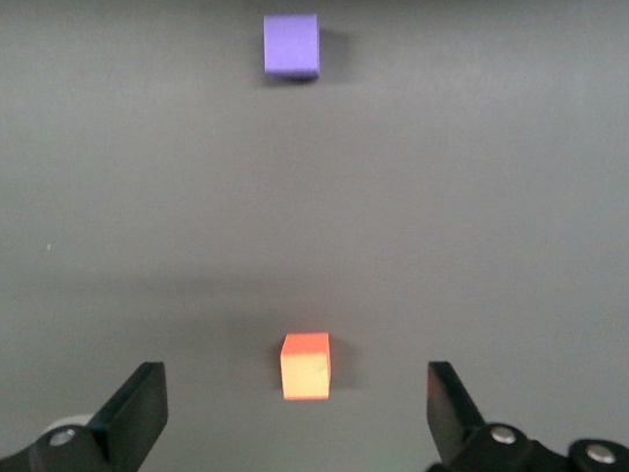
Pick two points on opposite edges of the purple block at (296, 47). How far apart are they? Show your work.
True span: about 6.3 cm
Endpoints: (264, 47), (318, 47)
Span in the image = 318 - 264 = 54 px
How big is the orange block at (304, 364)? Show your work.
True span: about 8.7 cm
Endpoints: (304, 333), (306, 398)
Span in the image = sqrt((306 - 304)^2 + (398 - 333)^2) = 65 px
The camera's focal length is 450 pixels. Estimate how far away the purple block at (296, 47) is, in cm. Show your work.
Distance from the camera = focal length * true span / span in the image = 450 * 6.3 / 54 = 52.5 cm
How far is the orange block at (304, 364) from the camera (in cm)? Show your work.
Distance from the camera = focal length * true span / span in the image = 450 * 8.7 / 65 = 60.2 cm
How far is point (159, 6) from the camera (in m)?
0.573
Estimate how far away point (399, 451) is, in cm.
65.8
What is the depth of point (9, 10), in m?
0.586
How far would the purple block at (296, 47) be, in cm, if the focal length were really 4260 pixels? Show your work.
Distance from the camera = focal length * true span / span in the image = 4260 * 6.3 / 54 = 497.0 cm
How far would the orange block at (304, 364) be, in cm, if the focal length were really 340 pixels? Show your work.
Distance from the camera = focal length * true span / span in the image = 340 * 8.7 / 65 = 45.5 cm
